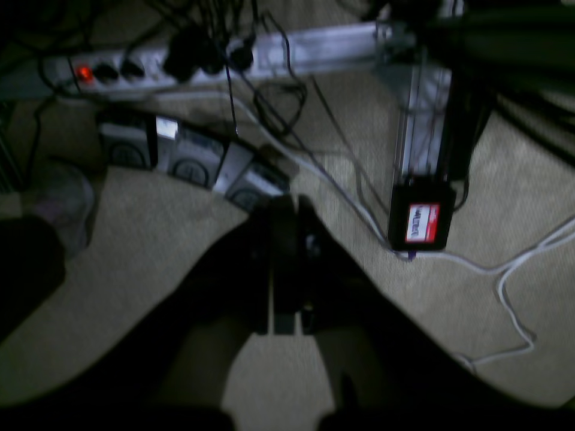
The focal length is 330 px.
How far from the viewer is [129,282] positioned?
78.4 cm

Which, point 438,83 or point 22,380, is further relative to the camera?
point 22,380

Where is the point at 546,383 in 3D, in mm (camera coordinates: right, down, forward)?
(721, 468, 906)

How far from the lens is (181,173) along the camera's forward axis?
596 millimetres

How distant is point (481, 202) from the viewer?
2.213 feet

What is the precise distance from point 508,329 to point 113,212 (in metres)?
0.986

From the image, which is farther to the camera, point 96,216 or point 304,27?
point 96,216

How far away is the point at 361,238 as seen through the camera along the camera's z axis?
710mm

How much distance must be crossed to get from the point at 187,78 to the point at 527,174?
2.108 ft

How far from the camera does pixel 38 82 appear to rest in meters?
0.489

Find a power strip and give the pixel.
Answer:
(141, 67)

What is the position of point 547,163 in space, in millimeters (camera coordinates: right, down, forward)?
(494, -98, 626)

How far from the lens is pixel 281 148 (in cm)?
61.0

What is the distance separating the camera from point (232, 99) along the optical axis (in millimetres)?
567

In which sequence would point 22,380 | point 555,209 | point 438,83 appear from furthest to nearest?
1. point 22,380
2. point 555,209
3. point 438,83

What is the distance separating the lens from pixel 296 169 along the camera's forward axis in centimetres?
63.6

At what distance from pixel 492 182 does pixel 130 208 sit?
29.20 inches

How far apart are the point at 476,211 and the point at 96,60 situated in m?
0.735
